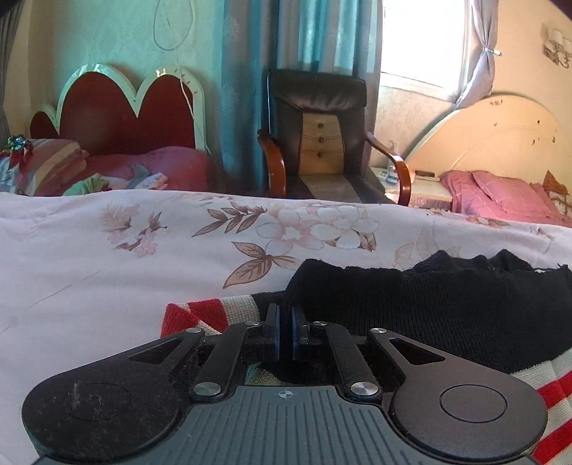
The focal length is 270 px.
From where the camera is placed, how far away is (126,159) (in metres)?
1.175

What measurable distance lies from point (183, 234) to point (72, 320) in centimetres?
12.2

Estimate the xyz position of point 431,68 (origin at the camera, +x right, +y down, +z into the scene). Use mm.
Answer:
(810, -1001, 1071)

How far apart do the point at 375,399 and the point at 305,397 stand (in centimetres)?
1.8

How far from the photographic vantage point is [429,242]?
0.227m

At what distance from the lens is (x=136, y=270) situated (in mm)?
185

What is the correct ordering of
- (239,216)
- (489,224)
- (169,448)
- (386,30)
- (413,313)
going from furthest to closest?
1. (386,30)
2. (489,224)
3. (239,216)
4. (413,313)
5. (169,448)

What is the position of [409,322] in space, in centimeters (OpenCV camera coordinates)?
(7.3, 4.3, 14.2)

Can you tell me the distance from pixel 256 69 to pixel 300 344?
1268mm

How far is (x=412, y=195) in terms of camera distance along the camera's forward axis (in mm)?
1222

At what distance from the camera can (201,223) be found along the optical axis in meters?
0.232

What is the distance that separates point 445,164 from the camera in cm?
135.5

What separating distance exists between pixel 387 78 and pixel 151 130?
4.240 ft

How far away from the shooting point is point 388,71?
1113 mm

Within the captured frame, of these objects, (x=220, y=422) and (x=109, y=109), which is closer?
(x=220, y=422)

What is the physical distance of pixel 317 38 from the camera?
0.960 metres

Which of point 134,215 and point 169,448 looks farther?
point 134,215

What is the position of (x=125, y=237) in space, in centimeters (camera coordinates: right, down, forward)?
(-14.9, -1.0, 21.6)

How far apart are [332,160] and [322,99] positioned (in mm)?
274

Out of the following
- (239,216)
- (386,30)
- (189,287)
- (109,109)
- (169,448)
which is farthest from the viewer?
(109,109)

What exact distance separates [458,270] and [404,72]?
4.690ft

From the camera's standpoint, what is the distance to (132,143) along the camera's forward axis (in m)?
1.229

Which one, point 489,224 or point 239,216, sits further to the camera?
point 489,224
